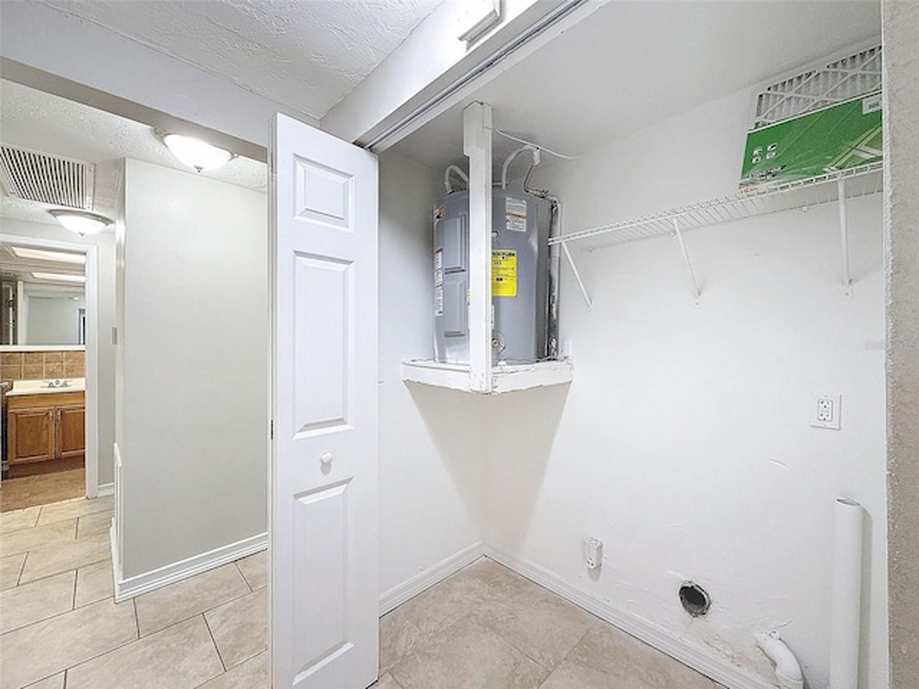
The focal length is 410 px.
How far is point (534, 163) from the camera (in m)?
1.729
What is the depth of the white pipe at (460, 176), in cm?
194.0
